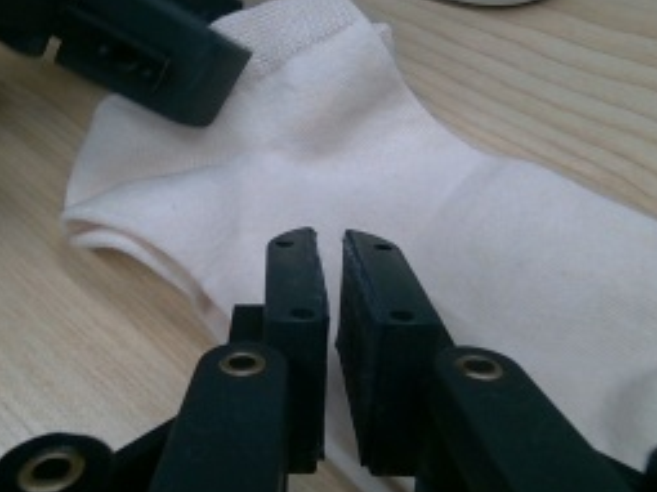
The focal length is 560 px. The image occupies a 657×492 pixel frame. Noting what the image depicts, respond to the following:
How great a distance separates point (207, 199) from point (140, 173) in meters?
0.034

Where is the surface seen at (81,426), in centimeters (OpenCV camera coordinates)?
(-5.4, 4.0, 11.8)

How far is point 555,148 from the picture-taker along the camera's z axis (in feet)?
0.496

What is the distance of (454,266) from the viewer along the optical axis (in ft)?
0.388

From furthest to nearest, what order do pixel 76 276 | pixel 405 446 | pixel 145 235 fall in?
1. pixel 76 276
2. pixel 145 235
3. pixel 405 446

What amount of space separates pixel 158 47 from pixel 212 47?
0.012m

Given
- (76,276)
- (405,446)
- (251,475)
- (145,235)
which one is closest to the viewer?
(251,475)

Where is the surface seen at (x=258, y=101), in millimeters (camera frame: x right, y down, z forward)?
(-17, -35, 135)

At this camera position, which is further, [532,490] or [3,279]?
[3,279]

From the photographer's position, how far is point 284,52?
0.141 metres

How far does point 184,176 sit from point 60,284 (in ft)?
0.156

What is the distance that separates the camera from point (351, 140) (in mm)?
129

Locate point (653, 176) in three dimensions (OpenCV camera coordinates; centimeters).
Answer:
(7.9, -1.7, 14.4)

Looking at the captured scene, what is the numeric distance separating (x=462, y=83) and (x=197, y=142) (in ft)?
0.262

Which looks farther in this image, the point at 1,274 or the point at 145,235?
the point at 1,274

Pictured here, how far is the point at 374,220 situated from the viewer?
0.390ft

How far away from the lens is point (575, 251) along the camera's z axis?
12.6cm

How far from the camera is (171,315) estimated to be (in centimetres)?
13.2

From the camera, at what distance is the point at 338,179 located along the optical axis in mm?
122

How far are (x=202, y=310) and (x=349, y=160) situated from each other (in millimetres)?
47

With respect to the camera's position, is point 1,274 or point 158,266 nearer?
point 158,266

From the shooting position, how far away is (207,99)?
0.134 meters

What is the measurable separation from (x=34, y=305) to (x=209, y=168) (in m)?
0.058
